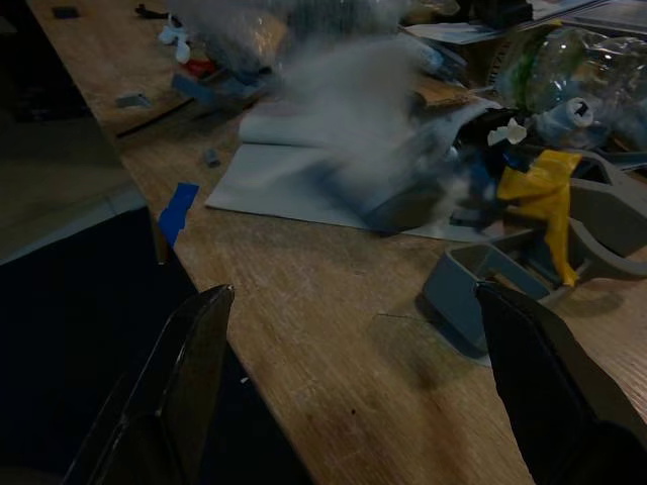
Can you tell me which is farther away, the surface at column 315, row 226 or the surface at column 344, row 380? The surface at column 315, row 226.
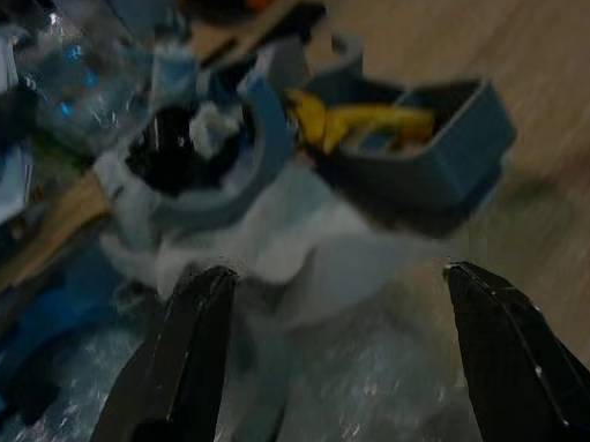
Can you tell me which is farther away, the surface at column 517, row 379 or the surface at column 417, row 1? The surface at column 417, row 1.
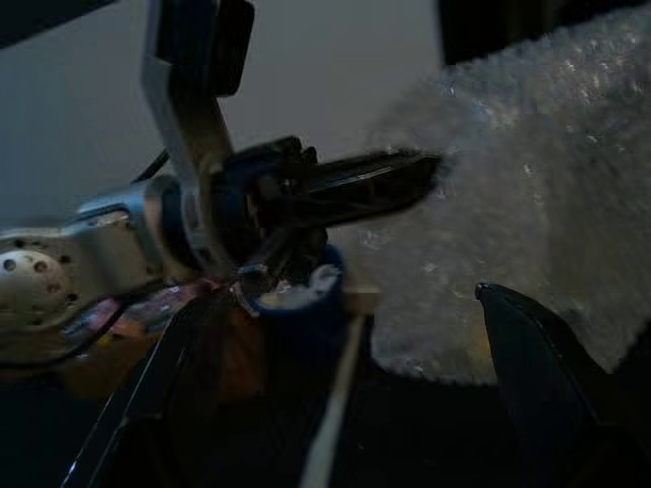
Can you tell me which is farther away, the surface at column 216, row 272 or the surface at column 347, row 340? The surface at column 347, row 340.
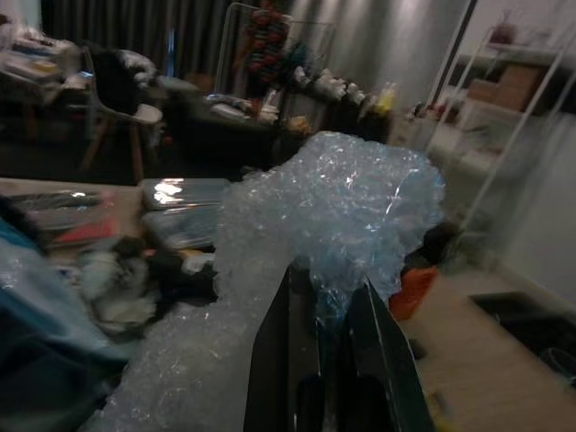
Can you tell me which is farther away, the surface at column 248, row 264 or the surface at column 171, row 346? The surface at column 171, row 346.
